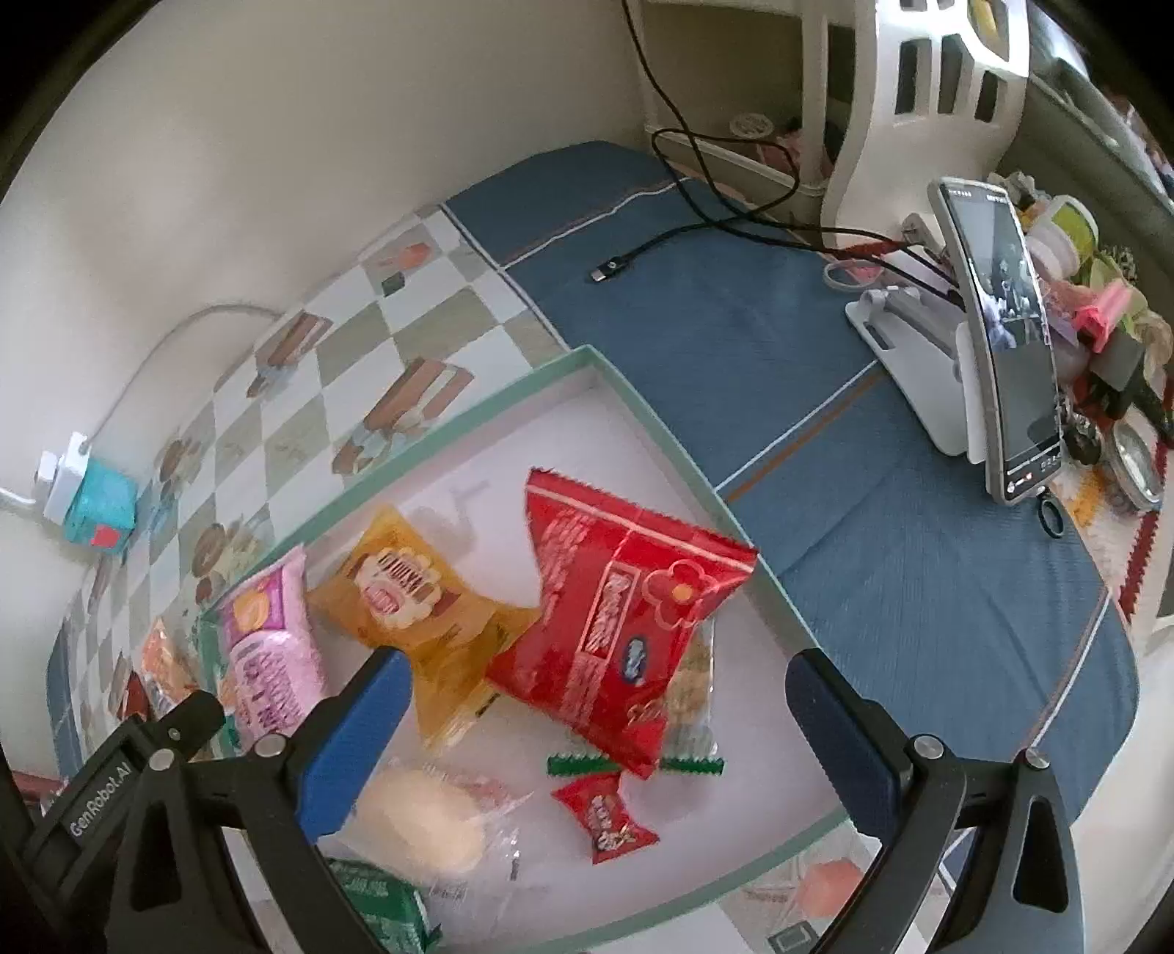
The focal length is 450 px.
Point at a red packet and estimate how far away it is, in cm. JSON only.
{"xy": [624, 617], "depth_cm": 11.9}
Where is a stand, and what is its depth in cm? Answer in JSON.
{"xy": [911, 367], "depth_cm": 19.7}
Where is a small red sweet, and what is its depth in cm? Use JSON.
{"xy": [602, 808], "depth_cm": 14.4}
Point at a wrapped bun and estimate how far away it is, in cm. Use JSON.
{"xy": [419, 815], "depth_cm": 13.0}
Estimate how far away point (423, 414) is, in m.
0.244
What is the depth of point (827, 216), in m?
0.222
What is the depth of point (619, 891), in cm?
14.1
